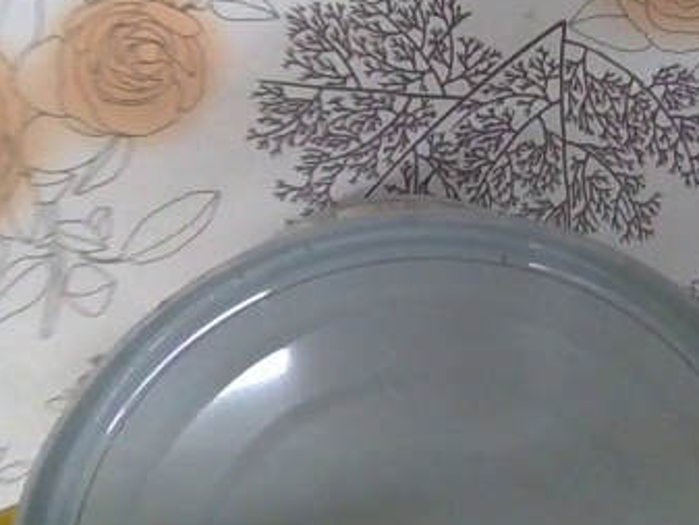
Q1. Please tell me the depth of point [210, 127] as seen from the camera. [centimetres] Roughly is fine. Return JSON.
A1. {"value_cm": 15}

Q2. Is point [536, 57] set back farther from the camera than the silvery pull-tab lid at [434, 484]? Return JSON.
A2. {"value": true}

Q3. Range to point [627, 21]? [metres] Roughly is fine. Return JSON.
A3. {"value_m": 0.15}

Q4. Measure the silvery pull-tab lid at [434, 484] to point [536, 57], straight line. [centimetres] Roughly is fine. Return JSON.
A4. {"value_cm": 10}

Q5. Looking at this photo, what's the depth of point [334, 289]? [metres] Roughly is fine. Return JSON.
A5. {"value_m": 0.07}

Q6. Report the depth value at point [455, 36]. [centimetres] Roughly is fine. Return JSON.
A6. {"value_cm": 15}

